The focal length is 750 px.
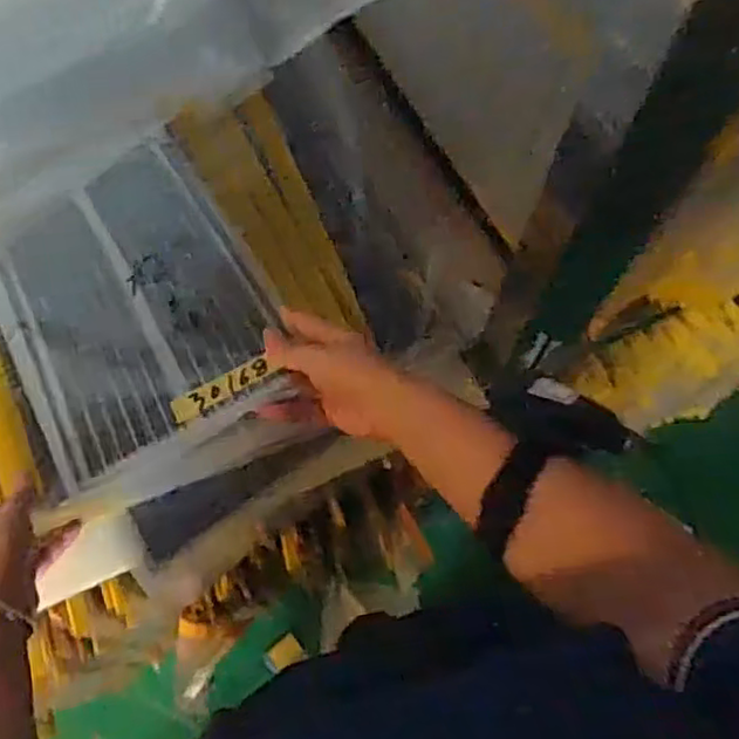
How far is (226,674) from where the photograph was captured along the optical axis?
1.265 metres

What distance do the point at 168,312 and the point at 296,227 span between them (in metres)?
0.194

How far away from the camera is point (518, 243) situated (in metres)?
0.732

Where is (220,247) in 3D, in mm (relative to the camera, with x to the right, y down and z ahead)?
(-128, -105, 629)

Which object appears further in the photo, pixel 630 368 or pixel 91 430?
pixel 630 368

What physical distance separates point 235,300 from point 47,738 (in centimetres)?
80.4

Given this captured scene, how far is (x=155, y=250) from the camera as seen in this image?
639 millimetres

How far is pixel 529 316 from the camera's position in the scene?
0.718m

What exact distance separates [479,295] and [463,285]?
0.019m

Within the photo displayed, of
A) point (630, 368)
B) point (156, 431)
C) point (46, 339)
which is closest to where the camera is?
point (156, 431)

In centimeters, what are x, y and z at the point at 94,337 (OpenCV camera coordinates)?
(-22.5, -2.6, 59.6)

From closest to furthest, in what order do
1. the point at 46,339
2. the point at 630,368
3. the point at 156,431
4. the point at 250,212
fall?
the point at 156,431, the point at 46,339, the point at 250,212, the point at 630,368

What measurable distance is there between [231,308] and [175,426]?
0.366ft

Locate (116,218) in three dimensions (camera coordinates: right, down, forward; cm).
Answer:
(-23.0, -13.7, 65.6)

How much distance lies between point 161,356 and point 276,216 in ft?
0.779

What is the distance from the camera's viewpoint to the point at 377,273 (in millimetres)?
730

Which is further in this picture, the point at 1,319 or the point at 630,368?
the point at 630,368

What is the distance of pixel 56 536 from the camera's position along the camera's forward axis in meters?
0.565

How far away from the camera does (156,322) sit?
1.967 ft

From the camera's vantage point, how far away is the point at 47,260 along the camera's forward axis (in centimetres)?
63.4

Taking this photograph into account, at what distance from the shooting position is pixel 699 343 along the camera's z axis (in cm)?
99.8

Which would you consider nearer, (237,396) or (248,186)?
(237,396)

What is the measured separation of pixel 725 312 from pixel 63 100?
829 mm
